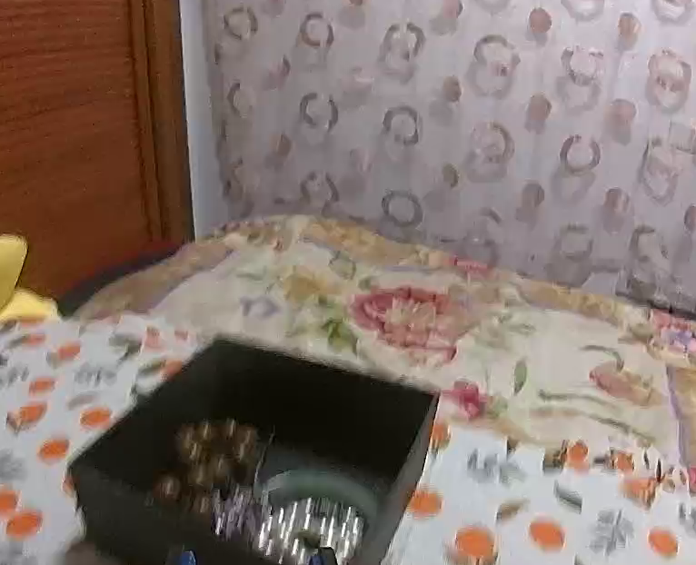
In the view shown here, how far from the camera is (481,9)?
1794mm

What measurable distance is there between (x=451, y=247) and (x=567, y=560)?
6.330 ft

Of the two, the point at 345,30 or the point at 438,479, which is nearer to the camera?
the point at 438,479

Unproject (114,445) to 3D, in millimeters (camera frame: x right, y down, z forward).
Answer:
(-105, 71, 228)

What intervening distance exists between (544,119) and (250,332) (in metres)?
1.410

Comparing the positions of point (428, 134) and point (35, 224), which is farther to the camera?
point (428, 134)

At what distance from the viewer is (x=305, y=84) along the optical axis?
209.0cm

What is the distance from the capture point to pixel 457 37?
1.856 meters

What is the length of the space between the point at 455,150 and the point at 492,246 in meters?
0.381

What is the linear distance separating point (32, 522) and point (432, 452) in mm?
228

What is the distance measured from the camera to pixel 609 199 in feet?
6.115

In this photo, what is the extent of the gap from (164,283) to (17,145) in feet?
1.345

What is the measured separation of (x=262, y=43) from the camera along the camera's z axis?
2.078 m

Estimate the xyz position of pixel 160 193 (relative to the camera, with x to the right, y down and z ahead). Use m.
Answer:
(-0.454, -0.239, 1.341)

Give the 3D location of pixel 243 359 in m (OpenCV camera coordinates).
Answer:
(-0.058, 0.042, 0.303)

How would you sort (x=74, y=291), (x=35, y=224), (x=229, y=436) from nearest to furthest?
(x=229, y=436) < (x=35, y=224) < (x=74, y=291)

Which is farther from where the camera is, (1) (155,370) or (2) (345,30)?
(2) (345,30)

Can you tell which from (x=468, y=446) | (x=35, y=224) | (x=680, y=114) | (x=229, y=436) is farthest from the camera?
(x=680, y=114)

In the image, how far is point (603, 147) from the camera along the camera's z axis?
181.2 cm

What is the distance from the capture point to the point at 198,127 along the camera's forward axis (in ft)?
7.298

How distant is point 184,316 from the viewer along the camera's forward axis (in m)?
0.977

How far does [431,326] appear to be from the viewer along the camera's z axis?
1098mm

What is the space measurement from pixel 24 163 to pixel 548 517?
1.033m
